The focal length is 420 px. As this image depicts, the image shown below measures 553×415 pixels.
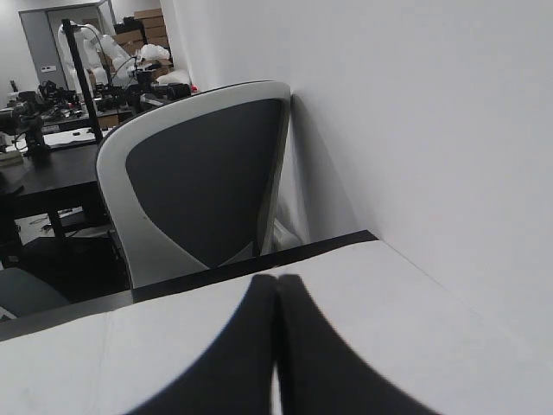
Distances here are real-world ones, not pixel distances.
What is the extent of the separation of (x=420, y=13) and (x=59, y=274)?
5.615ft

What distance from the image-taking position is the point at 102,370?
0.451 metres

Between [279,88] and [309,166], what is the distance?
0.521 ft

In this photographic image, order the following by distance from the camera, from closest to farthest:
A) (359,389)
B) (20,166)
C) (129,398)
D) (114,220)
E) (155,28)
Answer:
(359,389) < (129,398) < (114,220) < (20,166) < (155,28)

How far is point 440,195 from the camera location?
1.520 feet

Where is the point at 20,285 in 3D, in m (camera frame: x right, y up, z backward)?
(-0.476, -0.180, -0.793)

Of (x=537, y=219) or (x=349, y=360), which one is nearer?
(x=349, y=360)

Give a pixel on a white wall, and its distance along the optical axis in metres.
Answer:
(415, 113), 0.474 metres

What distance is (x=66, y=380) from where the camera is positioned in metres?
0.441

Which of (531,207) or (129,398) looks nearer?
(531,207)

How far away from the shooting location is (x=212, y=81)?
1.525 m

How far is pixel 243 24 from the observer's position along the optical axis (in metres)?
1.021

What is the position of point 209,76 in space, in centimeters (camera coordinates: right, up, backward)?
(-24.7, 40.8, -155.1)

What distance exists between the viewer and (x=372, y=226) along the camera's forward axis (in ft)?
2.068

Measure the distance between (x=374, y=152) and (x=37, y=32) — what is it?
3.950m

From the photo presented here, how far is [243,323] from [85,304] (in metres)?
0.568

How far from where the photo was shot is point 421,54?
44.8 centimetres

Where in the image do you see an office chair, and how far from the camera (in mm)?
[202, 181], 765 mm

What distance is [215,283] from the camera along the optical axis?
23.48 inches
